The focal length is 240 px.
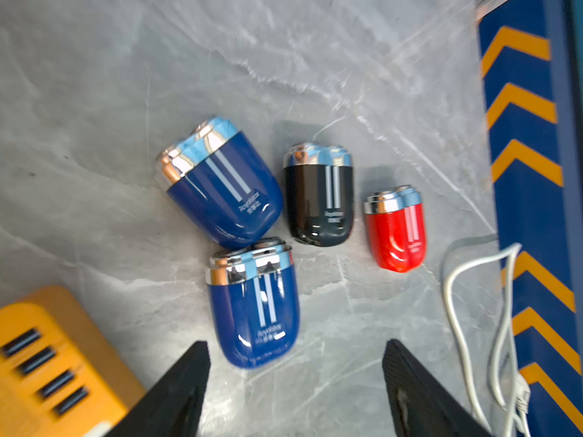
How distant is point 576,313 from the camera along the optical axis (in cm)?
33.2

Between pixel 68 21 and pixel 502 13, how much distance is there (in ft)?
1.788

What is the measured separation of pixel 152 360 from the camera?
0.150 metres

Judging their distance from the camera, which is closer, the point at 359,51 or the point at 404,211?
the point at 404,211

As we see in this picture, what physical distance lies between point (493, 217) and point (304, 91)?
0.319m

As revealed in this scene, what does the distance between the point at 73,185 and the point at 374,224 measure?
0.205m

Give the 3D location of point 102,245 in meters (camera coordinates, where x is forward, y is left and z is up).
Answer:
(0.141, 0.106, -0.014)

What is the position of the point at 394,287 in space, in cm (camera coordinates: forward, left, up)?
(24.3, -10.3, -6.5)

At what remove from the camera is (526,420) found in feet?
1.300

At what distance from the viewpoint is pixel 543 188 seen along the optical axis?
0.347 metres

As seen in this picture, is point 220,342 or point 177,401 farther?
point 220,342

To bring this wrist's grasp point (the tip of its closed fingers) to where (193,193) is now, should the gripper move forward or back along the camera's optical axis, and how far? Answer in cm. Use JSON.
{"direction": "forward", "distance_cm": 3.7}

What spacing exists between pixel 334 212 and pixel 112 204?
0.136 meters

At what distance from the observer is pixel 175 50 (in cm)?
16.0

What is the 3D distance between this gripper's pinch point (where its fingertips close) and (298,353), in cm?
11.0

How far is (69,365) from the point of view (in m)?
0.110

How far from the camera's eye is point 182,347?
15.8 centimetres

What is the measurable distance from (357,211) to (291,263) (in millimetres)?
97

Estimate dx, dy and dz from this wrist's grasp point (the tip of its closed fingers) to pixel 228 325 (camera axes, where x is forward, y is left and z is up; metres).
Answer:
(0.047, 0.039, -0.008)

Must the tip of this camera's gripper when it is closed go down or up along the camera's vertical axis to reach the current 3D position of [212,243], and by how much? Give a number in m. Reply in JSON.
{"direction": "up", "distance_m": 0.033}

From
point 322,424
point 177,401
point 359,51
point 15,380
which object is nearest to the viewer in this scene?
point 177,401

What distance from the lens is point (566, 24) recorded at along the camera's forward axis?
12.22 inches

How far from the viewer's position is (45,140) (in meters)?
0.131

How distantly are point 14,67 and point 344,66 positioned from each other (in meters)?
0.220

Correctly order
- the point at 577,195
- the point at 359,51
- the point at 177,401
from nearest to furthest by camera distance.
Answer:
the point at 177,401 < the point at 359,51 < the point at 577,195

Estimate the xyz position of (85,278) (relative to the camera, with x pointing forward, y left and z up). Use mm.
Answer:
(137, 112, -31)

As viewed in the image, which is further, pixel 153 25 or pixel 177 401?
pixel 153 25
